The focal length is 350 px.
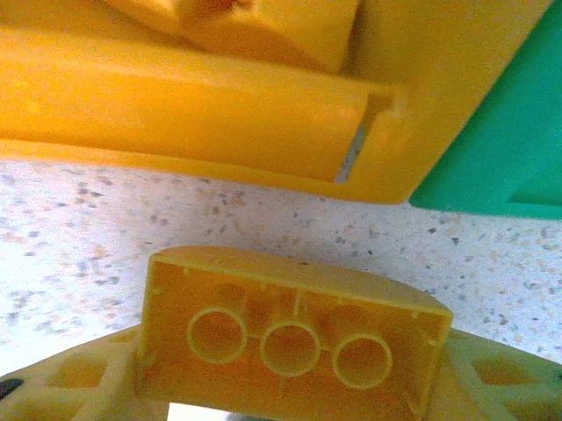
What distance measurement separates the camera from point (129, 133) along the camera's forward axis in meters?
0.065

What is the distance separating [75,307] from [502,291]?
136mm

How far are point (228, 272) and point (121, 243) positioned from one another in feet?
0.168

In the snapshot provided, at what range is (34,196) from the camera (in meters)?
0.102

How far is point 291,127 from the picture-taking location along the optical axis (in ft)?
0.203

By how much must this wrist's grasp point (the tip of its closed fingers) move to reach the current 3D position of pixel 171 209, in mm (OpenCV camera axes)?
(-35, -36, 11)

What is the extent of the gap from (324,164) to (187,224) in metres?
0.054

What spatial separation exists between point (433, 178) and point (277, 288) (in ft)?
0.135

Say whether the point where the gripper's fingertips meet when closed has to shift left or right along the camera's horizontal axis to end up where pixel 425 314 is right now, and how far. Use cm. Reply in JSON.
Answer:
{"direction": "right", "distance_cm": 2.9}

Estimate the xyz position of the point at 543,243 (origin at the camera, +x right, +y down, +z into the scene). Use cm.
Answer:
(8.5, 1.0, 11.1)

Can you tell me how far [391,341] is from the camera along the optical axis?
0.264 ft

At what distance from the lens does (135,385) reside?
6.0 centimetres

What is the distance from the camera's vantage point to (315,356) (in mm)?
72

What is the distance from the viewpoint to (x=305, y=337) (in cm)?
7.7

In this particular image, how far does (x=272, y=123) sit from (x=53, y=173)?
78 mm

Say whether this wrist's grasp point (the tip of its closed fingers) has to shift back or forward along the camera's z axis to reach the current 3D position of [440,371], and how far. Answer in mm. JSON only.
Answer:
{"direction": "back", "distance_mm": 26}

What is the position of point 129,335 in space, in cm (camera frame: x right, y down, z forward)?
(-3.7, 3.0, 8.3)

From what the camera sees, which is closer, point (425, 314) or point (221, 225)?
point (425, 314)

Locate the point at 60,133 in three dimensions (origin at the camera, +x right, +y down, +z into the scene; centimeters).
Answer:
(-4.3, -1.6, 6.6)

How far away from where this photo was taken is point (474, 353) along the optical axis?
7.1 cm

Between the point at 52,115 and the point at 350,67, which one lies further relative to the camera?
the point at 350,67

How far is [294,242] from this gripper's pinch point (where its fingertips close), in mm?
29

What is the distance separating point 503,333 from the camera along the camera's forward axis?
113mm

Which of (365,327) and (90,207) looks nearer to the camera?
(365,327)
